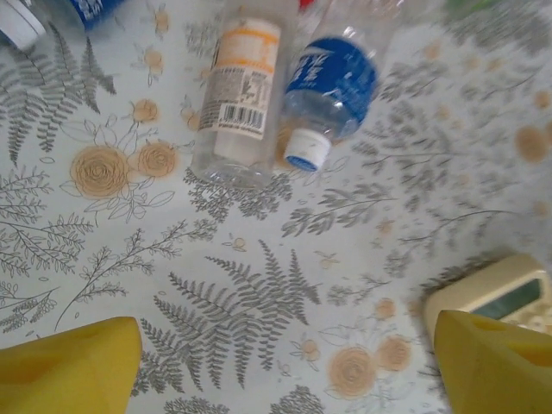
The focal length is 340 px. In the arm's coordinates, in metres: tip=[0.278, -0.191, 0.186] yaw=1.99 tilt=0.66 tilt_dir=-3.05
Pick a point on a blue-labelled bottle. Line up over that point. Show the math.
Blue-labelled bottle: at (328, 90)
Spot straight below the gripper: (229, 289)
Gap right in the picture ~ 0.059 m
Gap up in the picture ~ 0.135 m
Picture right, in the arm's axes = (cos(yaw), sin(yaw)) = (cos(1.99), sin(1.99)) = (-0.407, 0.913)
Picture up, in the arm's axes = (-sin(yaw), cos(yaw)) = (-0.913, -0.407)
Move = gap right * picture right + gap up * picture up = 0.059 * (-0.407, 0.913) + 0.135 * (-0.913, -0.407) = (-0.147, -0.001) m
New position = tip + move = (0.278, -0.191) + (-0.147, -0.001) = (0.131, -0.192) m
Length of the move = sqrt((-0.147)**2 + (-0.001)**2) = 0.147 m
Lined up already (within 0.02 m)? 0.147 >= 0.02, so no
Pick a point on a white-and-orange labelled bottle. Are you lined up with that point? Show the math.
White-and-orange labelled bottle: at (237, 90)
Spot straight below the gripper: (229, 289)
Gap right in the picture ~ -0.003 m
Gap up in the picture ~ 0.131 m
Picture right, in the arm's axes = (cos(yaw), sin(yaw)) = (cos(1.99), sin(1.99)) = (-0.407, 0.913)
Picture up, in the arm's axes = (-sin(yaw), cos(yaw)) = (-0.913, -0.407)
Move = gap right * picture right + gap up * picture up = -0.003 * (-0.407, 0.913) + 0.131 * (-0.913, -0.407) = (-0.118, -0.056) m
New position = tip + move = (0.278, -0.191) + (-0.118, -0.056) = (0.160, -0.247) m
Length of the move = sqrt((-0.118)**2 + (-0.056)**2) = 0.131 m
Lined up (within 0.02 m)? 0.131 >= 0.02, so no
